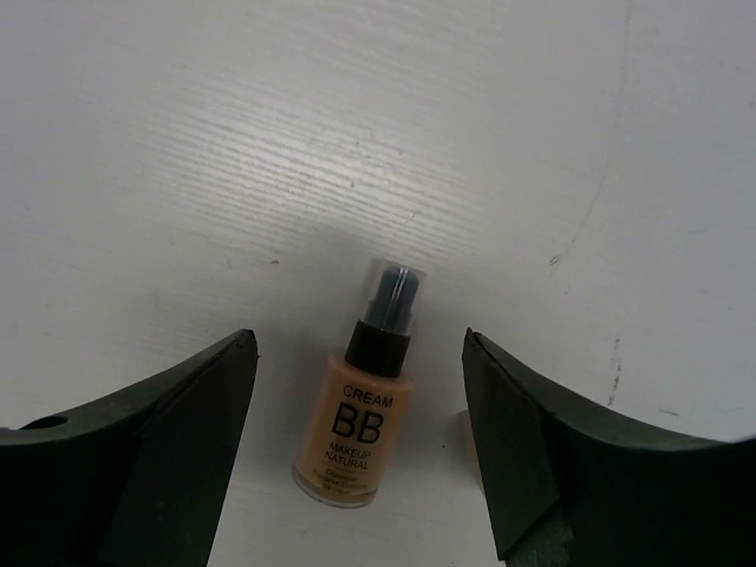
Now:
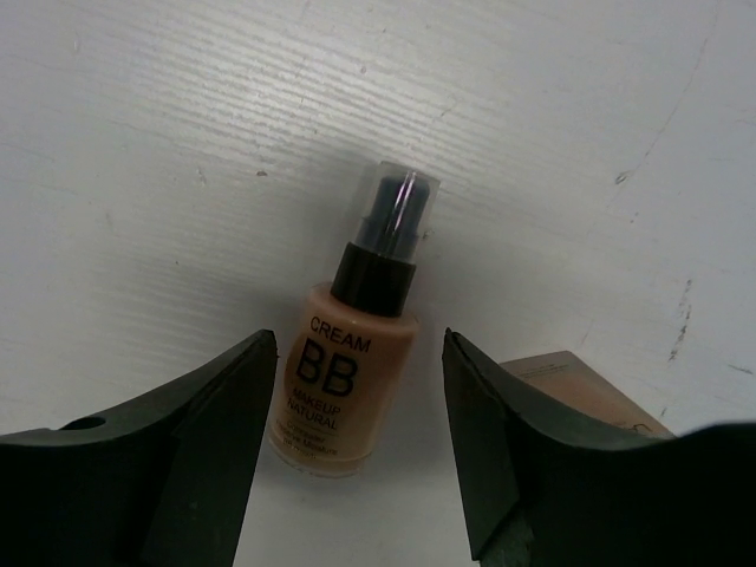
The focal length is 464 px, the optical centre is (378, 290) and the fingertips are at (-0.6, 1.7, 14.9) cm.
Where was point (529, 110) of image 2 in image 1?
[479, 211]
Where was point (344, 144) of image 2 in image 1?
[338, 239]
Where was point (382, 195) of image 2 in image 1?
[383, 285]
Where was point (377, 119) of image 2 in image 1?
[363, 220]
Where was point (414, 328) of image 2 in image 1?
[409, 386]
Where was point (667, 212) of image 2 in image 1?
[593, 285]
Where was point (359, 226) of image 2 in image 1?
[366, 307]
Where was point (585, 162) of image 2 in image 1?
[525, 249]
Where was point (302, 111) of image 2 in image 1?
[306, 215]
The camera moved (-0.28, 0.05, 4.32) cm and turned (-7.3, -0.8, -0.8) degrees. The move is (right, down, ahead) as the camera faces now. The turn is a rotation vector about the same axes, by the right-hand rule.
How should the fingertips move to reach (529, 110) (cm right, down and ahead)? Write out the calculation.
In image 1: (479, 211)
Lens distortion: small
Corrected for the turn = (479, 211) rotated by (7.3, 0.8, 0.8) degrees = (491, 150)
Parallax in y = 150 - 110 = 40 px
Pixels from centre = 150 - 290 = -140 px
Depth = (focal length × move down - pixels from centre × move ahead) / parallax = (464 × 0.05 - (-140) × 4.32) / 40 = (23.2 - (-604.8)) / 40 = 628 / 40 = 15.7 cm
Right of the camera = (x - centre x) × depth / focal length = (529 - 378) × 15.7 / 464 = 5.1 cm
Down from the camera = (y - centre y) × depth / focal length = (110 - 290) × 15.7 / 464 = -6.1 cm
From the fingertips = (right, down, depth) - fingertips = (5.1, -6.1, 15.7) - (-0.6, 1.7, 14.9) = (5.7, -7.8, 0.8) cm
Between the fingers? no
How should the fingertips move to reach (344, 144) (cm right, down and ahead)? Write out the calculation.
In image 1: (338, 239)
Lens distortion: small
Corrected for the turn = (338, 239) rotated by (7.3, 0.8, 0.8) degrees = (345, 178)
Parallax in y = 178 - 144 = 34 px
Pixels from centre = 178 - 290 = -112 px
Depth = (focal length × move down - pixels from centre × move ahead) / parallax = (464 × 0.05 - (-112) × 4.32) / 34 = (23.2 - (-483.84)) / 34 = 507.04 / 34 = 14.9 cm
Right of the camera = (x - centre x) × depth / focal length = (344 - 378) × 14.9 / 464 = -1.1 cm
Down from the camera = (y - centre y) × depth / focal length = (144 - 290) × 14.9 / 464 = -4.7 cm
From the fingertips = (right, down, depth) - fingertips = (-1.1, -4.7, 14.9) - (-0.6, 1.7, 14.9) = (-0.5, -6.4, 0.0) cm
Between the fingers? no
